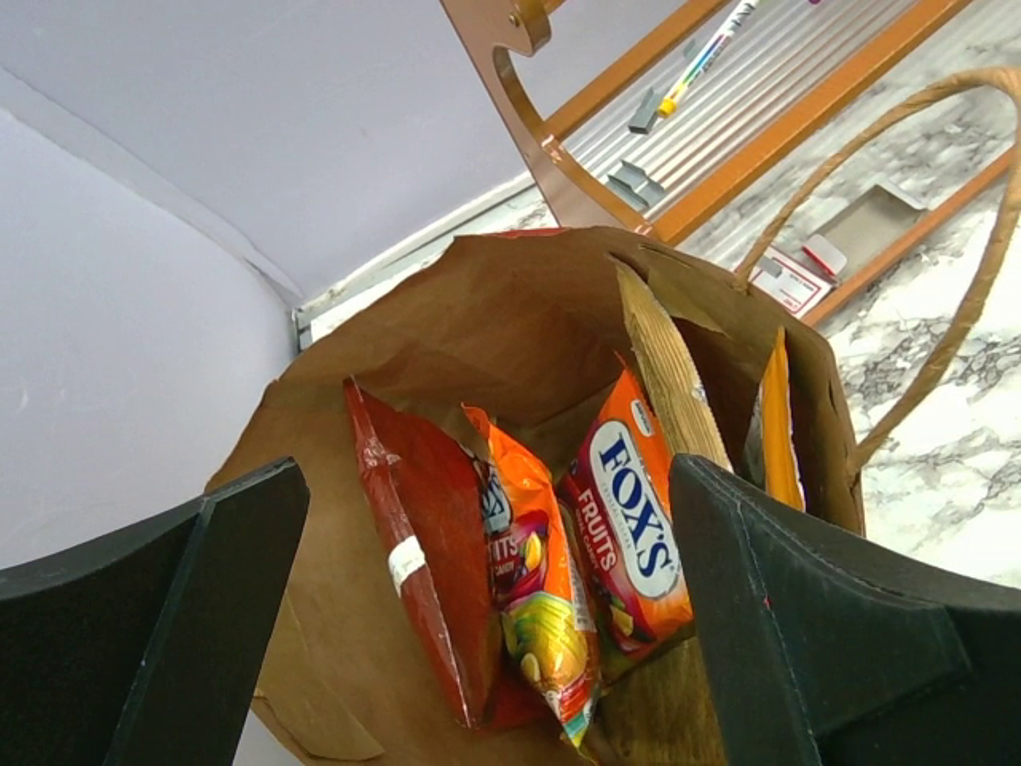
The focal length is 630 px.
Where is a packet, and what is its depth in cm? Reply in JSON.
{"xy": [611, 490], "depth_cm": 33.0}
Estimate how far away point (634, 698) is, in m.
0.343
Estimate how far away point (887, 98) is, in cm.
51.0
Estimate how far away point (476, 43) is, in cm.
33.5
